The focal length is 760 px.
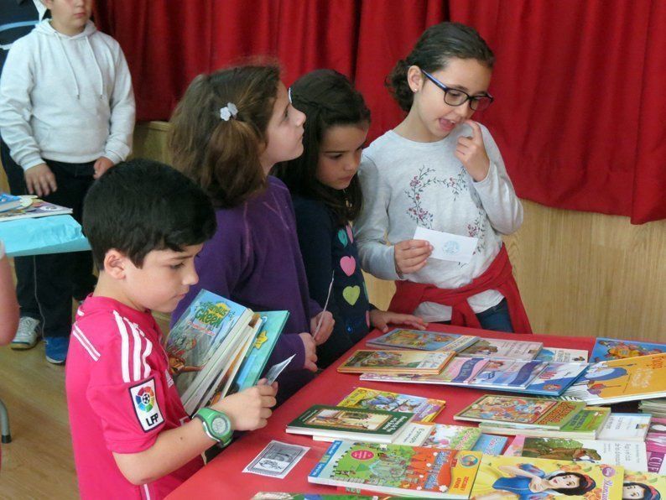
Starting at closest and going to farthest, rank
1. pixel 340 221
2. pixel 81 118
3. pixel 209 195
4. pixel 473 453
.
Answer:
1. pixel 473 453
2. pixel 209 195
3. pixel 340 221
4. pixel 81 118

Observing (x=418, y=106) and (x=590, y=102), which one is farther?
(x=590, y=102)

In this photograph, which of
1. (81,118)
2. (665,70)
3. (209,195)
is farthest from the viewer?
(81,118)

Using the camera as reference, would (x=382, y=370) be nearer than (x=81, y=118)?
Yes

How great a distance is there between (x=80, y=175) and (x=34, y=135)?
273 millimetres

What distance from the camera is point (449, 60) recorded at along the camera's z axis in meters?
1.97

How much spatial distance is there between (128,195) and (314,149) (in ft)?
2.09

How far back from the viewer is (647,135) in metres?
2.40

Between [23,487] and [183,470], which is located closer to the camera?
[183,470]

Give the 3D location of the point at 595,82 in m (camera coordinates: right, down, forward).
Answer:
(0.87, -0.55, 2.54)

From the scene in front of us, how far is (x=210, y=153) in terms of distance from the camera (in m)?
1.52

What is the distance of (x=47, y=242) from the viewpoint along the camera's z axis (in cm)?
239

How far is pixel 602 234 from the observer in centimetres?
272

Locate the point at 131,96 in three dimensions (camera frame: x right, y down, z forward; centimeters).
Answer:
(-100, -77, 380)

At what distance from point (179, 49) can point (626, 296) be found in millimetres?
2478

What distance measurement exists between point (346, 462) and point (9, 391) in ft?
8.27

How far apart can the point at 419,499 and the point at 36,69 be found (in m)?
3.04

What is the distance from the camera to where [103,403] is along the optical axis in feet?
3.85

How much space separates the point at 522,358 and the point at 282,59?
81.6 inches

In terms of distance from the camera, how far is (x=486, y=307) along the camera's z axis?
6.84ft

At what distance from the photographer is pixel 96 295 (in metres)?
1.31

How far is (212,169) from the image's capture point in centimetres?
151

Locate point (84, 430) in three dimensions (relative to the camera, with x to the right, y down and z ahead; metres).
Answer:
(-0.42, 0.31, 1.29)
